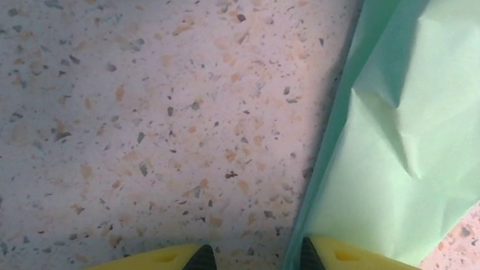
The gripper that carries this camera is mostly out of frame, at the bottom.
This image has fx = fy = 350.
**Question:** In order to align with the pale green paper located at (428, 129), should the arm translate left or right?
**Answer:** Right.

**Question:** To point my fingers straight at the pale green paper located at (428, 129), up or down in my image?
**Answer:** Up.

